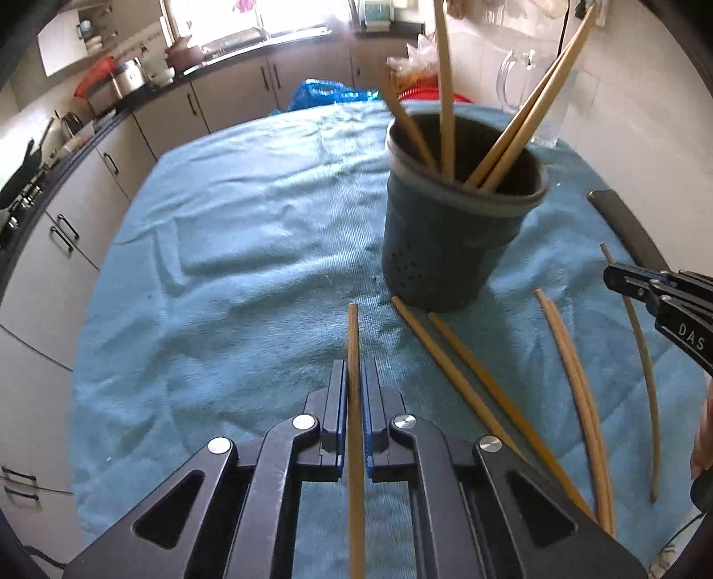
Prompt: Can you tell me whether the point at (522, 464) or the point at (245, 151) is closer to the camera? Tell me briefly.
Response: That would be the point at (522, 464).

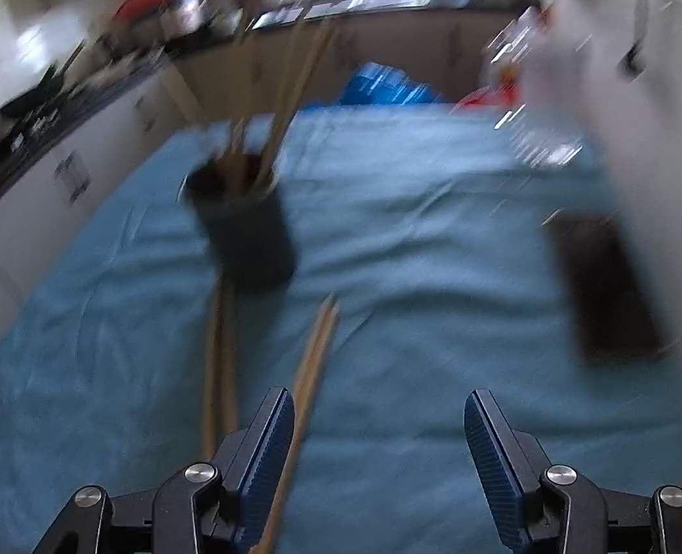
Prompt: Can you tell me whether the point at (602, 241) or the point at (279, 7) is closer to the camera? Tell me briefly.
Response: That would be the point at (602, 241).

